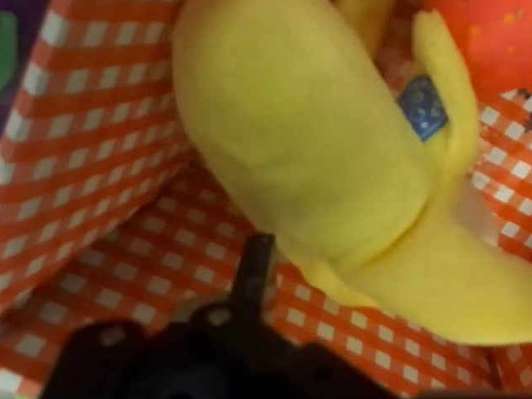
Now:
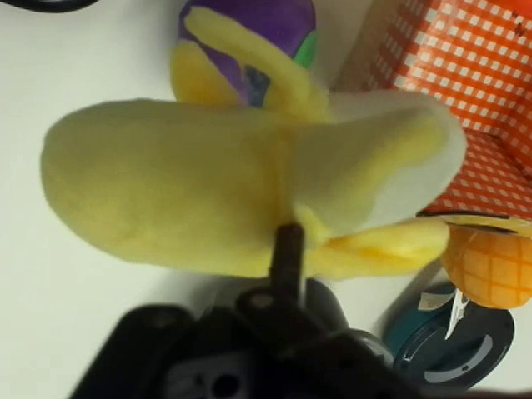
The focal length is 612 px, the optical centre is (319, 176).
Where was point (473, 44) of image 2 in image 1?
hidden
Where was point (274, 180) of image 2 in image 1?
moved
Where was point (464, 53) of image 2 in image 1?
hidden
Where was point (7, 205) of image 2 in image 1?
out of view
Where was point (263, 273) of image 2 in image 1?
moved
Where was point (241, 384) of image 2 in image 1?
on the gripper
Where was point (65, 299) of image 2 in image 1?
out of view
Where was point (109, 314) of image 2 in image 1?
out of view
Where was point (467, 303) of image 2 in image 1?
out of view
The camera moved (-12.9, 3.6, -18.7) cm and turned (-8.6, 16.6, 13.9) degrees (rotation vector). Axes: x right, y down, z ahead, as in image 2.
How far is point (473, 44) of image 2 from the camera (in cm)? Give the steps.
Same point in image 1: hidden, so can't triangulate
Depth by eye ≈ 39.5 cm
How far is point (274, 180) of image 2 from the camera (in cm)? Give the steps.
Same point in image 1: it moved, so can't triangulate
Depth by eye ≈ 15.9 cm
